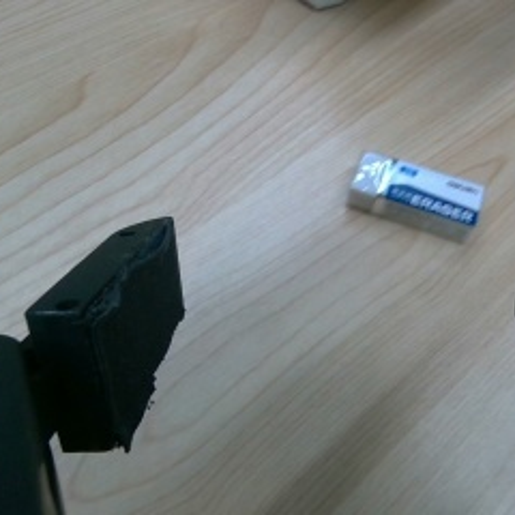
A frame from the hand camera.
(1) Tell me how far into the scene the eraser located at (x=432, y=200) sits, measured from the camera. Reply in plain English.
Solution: Around 15.1 centimeters.
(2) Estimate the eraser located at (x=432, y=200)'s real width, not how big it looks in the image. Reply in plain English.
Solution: That'd be about 2.0 centimeters.
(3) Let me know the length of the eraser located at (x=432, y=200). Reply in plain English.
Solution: About 4.2 centimeters.
